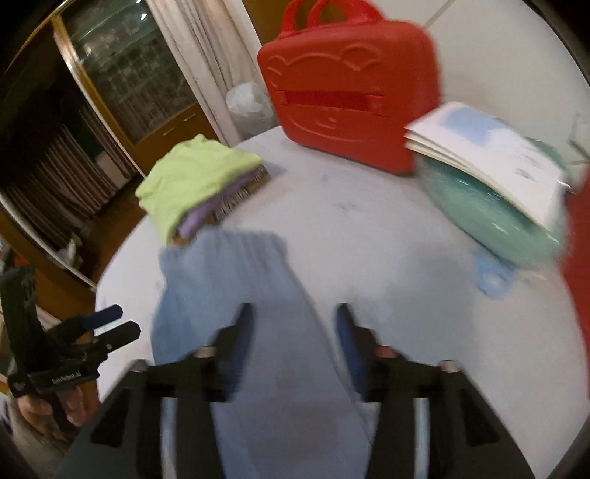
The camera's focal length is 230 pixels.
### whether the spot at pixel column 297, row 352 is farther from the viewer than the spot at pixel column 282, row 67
no

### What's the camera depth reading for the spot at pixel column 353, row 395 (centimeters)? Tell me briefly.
Roughly 17.2 cm.

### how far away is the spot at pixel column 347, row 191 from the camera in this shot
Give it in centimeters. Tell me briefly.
Somewhere near 32.4 cm.

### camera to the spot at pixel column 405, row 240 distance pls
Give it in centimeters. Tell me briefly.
Depth: 24.7 cm.

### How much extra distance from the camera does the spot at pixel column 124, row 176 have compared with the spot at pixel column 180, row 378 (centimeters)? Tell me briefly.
I'd say 272.2 cm.

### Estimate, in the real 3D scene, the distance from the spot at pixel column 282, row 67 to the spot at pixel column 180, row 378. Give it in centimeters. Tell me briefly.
About 39.6 cm apart.

